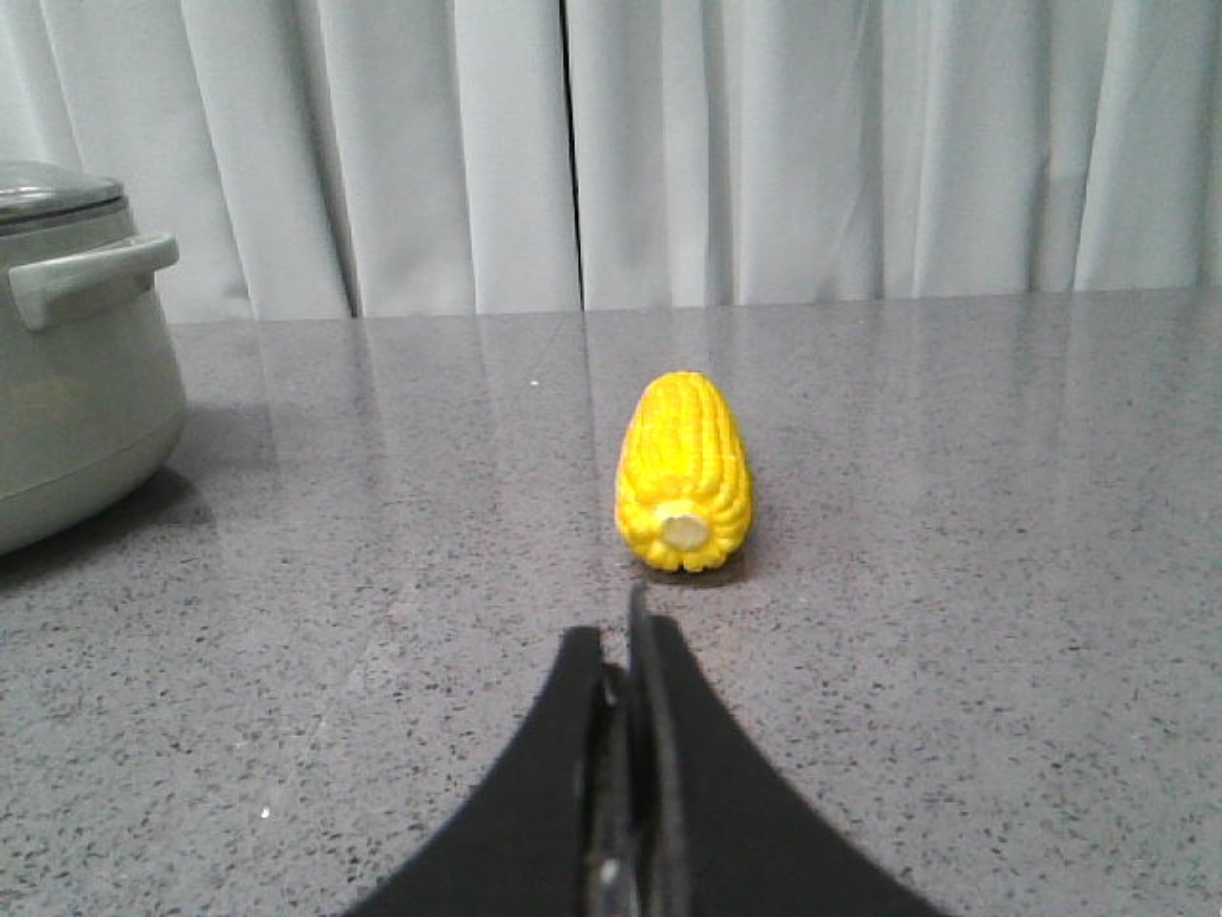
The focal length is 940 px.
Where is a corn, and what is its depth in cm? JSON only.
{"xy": [686, 474], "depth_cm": 33.8}
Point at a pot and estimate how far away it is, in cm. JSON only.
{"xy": [77, 365], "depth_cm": 38.7}
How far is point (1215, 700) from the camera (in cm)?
27.0
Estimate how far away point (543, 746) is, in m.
0.084
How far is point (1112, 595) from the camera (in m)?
0.325
